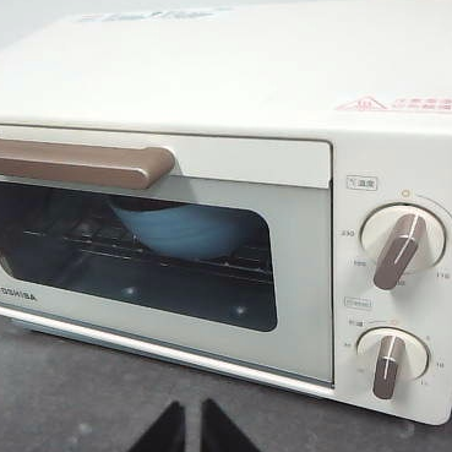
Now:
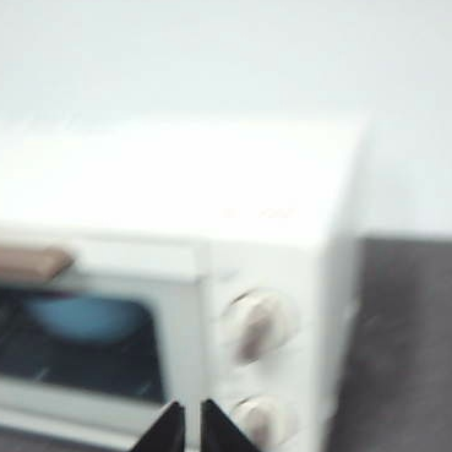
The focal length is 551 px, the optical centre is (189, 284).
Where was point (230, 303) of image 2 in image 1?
[369, 213]
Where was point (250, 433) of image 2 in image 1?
[375, 365]
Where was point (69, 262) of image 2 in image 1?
[171, 164]
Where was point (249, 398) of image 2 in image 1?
[379, 326]
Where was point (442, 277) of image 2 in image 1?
out of view
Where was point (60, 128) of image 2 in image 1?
[150, 9]
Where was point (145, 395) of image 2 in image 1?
[249, 317]
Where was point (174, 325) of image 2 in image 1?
[292, 239]
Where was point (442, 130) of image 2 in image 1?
out of view
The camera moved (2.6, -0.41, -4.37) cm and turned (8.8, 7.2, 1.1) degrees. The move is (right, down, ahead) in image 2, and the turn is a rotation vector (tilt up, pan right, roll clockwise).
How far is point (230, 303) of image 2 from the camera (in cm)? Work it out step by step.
Same point in image 1: (369, 213)
Lens distortion: small
Corrected for the turn = (369, 213) rotated by (-8.8, -7.2, -1.1) degrees = (293, 296)
Disparity in x = 293 - 230 = 63 px
Pixels from centre = 293 - 189 = 104 px
Depth = (focal length * move right - pixels from centre * move ahead) / disparity = (551 * 2.6 - 104 * (-4.37)) / 63 = (1432.6 - (-454.48)) / 63 = 1887.08 / 63 = 30.0 cm
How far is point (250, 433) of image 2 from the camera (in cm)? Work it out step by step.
Same point in image 1: (375, 365)
Lens distortion: small
Corrected for the turn = (375, 365) rotated by (-8.8, -7.2, -1.1) degrees = (308, 447)
Disparity in x = 308 - 250 = 58 px
Pixels from centre = 308 - 189 = 119 px
Depth = (focal length * move right - pixels from centre * move ahead) / disparity = (551 * 2.6 - 119 * (-4.37)) / 58 = (1432.6 - (-520.03)) / 58 = 1952.63 / 58 = 33.7 cm
